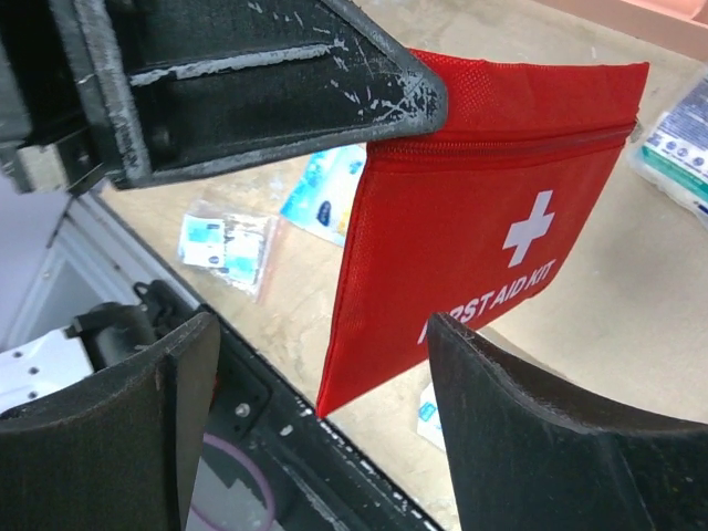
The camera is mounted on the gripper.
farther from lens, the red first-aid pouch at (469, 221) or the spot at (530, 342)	spot at (530, 342)
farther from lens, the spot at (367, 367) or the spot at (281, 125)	spot at (367, 367)
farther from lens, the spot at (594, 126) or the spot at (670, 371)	spot at (670, 371)
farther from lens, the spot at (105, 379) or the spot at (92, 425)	spot at (105, 379)
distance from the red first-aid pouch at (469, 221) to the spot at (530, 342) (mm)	239
